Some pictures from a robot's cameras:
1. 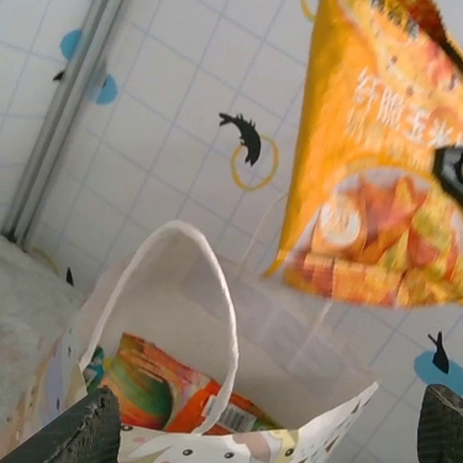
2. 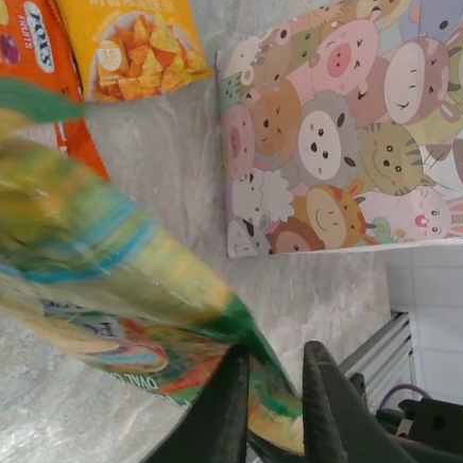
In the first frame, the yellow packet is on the right.
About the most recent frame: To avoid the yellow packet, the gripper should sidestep right.
